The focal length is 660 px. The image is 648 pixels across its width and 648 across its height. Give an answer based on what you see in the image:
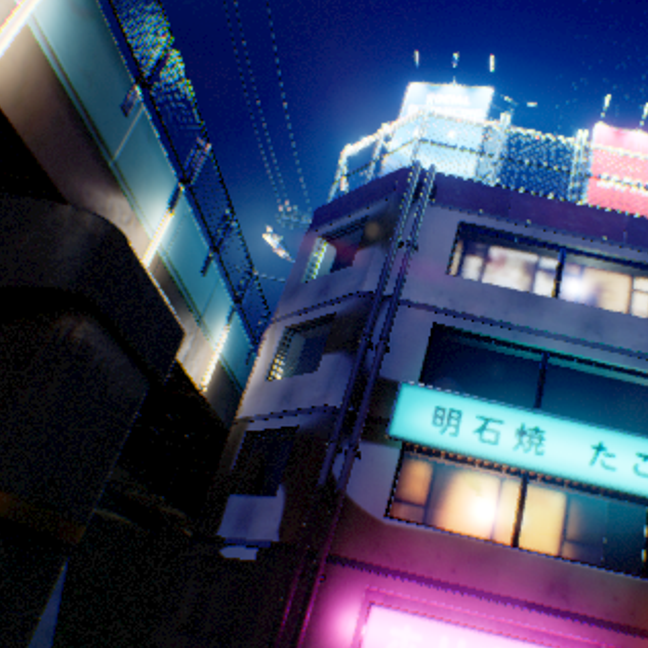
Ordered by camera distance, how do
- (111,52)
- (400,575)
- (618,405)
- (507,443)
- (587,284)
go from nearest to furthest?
(111,52)
(400,575)
(507,443)
(618,405)
(587,284)

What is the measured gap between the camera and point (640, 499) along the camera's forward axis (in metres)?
12.9

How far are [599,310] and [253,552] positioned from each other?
31.3 ft

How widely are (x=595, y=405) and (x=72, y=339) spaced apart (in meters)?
10.9

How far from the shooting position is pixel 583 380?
14806 millimetres

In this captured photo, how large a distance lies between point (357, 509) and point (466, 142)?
11.5 meters

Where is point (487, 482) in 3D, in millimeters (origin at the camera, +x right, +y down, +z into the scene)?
(3623, 3510, 13909)

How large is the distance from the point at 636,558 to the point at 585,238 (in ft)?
25.5

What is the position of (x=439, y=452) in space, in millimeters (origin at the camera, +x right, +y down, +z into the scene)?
(2547, 2778, 13831)

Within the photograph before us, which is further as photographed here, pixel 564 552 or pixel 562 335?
pixel 562 335

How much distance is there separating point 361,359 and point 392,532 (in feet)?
12.3

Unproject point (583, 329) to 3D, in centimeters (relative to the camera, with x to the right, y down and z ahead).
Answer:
(615, 12, 1471)

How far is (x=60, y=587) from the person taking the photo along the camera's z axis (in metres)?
40.3

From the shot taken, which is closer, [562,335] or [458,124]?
[562,335]

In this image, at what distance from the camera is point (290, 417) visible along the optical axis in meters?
15.4

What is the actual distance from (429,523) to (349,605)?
2397 millimetres

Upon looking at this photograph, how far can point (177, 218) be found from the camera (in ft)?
47.7

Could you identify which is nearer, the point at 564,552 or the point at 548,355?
the point at 564,552

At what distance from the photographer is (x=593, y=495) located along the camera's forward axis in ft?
44.3

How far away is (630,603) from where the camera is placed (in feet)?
38.9

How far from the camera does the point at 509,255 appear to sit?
1656 centimetres

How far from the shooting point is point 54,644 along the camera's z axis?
3613 centimetres

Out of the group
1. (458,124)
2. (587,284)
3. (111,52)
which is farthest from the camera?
(458,124)
